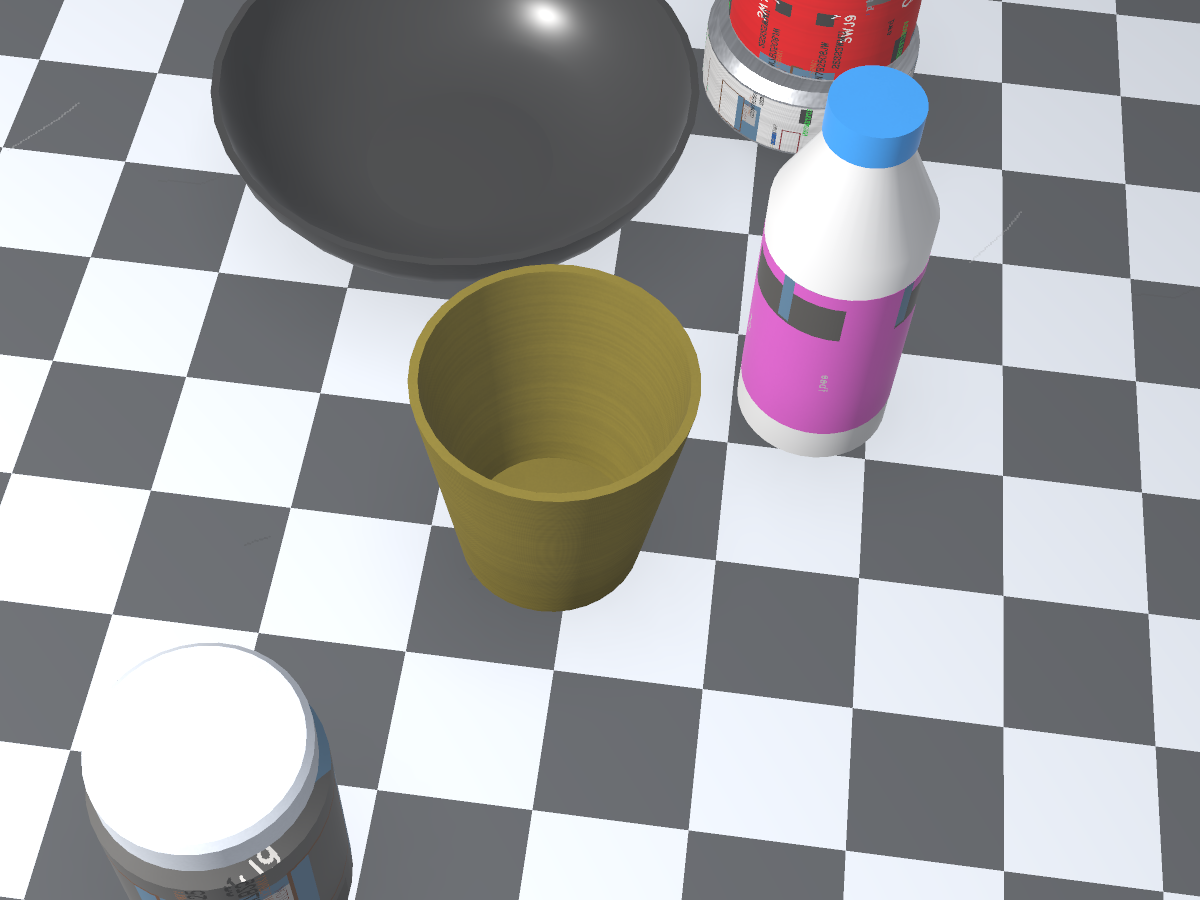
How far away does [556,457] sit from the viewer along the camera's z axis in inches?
25.14

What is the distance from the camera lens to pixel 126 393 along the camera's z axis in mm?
653

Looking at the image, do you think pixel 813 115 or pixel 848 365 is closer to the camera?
pixel 848 365

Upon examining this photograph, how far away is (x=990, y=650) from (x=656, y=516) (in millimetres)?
122

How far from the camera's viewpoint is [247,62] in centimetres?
69.8

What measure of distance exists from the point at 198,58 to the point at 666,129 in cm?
20.2

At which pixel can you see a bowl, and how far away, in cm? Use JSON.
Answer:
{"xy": [454, 125], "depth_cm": 72.6}

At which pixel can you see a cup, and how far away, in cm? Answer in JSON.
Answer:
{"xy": [553, 423], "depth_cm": 62.6}

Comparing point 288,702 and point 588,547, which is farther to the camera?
point 588,547

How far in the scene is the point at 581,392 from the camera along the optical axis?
0.613 m

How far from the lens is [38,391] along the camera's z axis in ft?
2.138

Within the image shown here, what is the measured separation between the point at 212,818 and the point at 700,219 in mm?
339

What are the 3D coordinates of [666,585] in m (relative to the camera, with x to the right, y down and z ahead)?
(0.023, 0.046, 0.616)

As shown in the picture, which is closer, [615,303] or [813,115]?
[615,303]

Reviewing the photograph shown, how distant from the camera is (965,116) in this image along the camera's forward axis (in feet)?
2.442

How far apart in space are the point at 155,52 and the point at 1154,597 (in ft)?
1.476

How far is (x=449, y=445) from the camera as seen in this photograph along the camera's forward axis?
592 millimetres

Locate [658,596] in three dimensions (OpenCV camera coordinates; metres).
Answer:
(0.020, 0.050, 0.614)

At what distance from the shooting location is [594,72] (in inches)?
28.76
